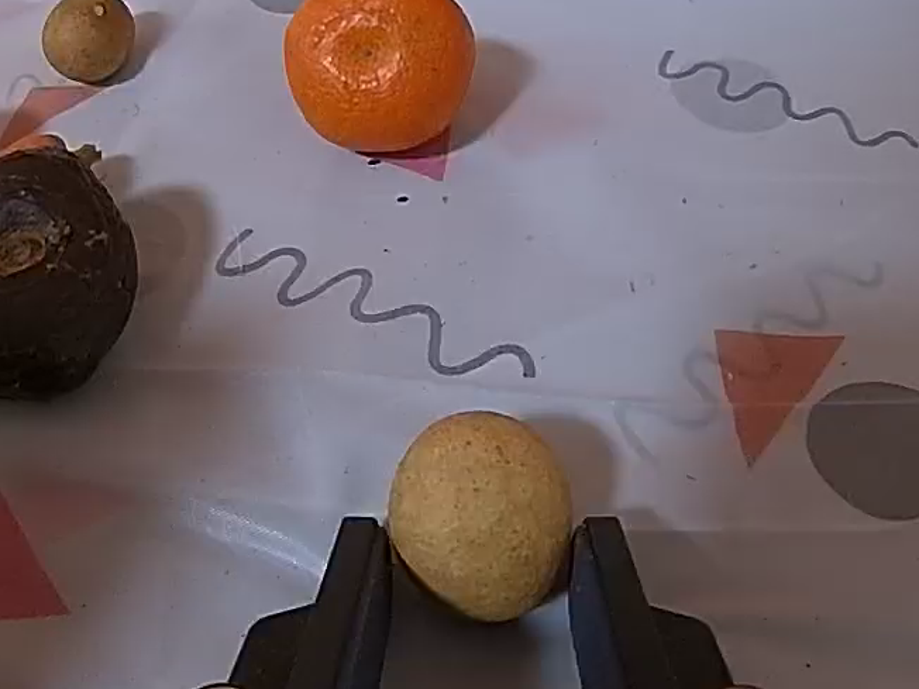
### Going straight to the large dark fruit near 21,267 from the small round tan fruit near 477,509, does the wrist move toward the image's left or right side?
Left.

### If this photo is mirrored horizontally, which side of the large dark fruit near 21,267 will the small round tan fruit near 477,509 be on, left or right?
Left.

